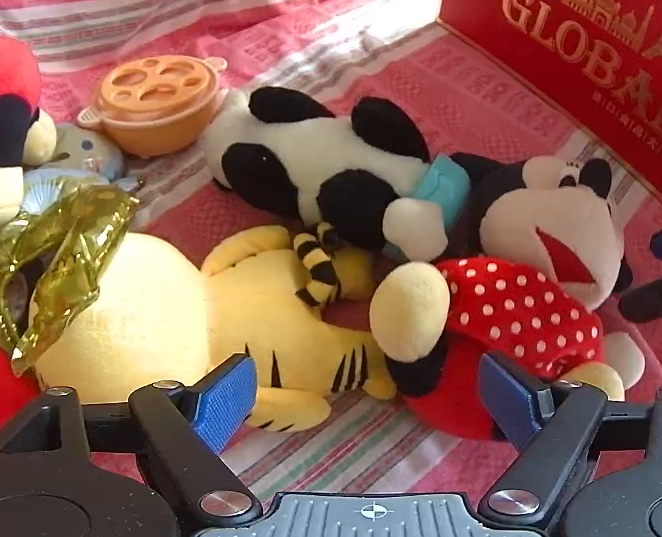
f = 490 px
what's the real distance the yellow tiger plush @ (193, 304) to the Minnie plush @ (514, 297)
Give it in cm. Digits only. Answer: 14.9
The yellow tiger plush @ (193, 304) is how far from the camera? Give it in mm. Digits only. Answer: 229
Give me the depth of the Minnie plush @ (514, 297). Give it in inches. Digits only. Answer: 8.0
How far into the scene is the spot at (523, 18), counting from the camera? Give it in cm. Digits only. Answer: 36.3
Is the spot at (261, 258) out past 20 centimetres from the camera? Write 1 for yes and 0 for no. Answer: 1
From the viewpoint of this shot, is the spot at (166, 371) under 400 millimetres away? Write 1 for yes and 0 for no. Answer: 1
